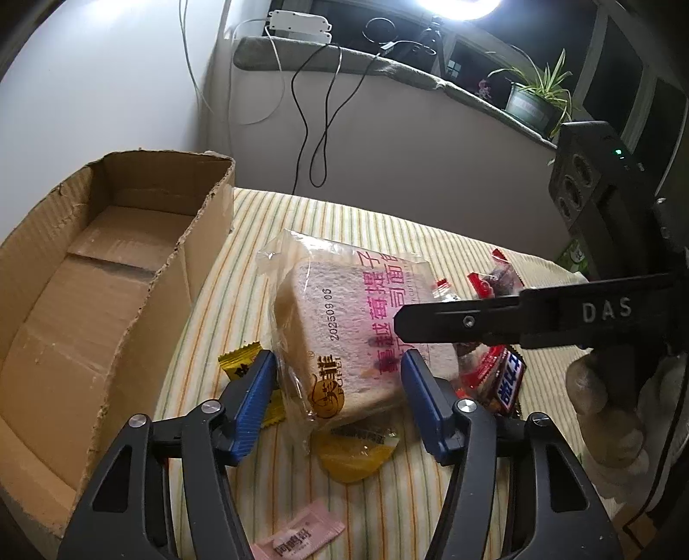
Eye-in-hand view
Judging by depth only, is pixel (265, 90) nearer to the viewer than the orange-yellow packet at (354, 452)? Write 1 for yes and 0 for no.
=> 0
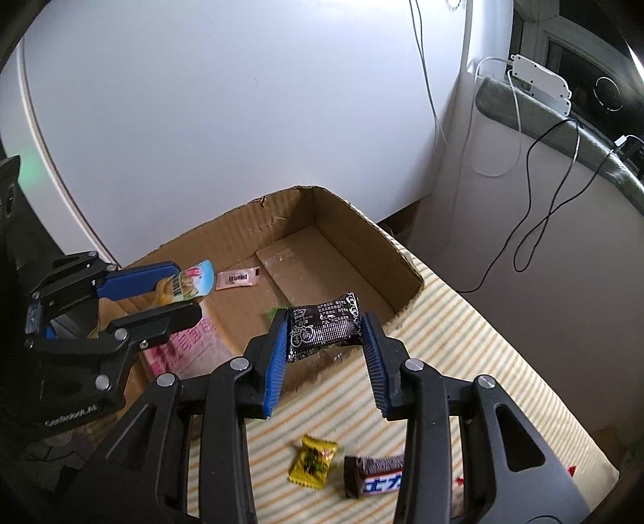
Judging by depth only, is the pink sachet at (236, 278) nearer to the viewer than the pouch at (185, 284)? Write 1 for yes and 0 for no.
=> 0
